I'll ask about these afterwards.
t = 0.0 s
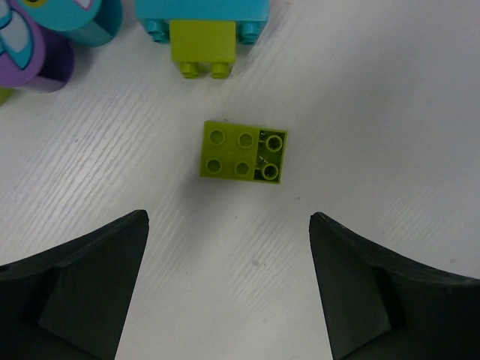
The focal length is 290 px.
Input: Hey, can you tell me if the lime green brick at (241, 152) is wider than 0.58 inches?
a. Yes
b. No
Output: a
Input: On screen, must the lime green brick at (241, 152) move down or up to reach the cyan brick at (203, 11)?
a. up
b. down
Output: a
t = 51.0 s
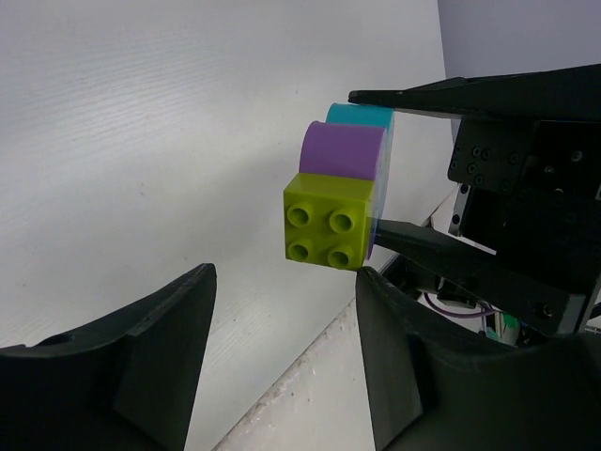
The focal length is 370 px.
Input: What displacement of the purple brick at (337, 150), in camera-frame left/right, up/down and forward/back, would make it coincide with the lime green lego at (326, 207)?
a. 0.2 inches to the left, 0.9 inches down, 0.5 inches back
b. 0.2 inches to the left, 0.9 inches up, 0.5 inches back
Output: a
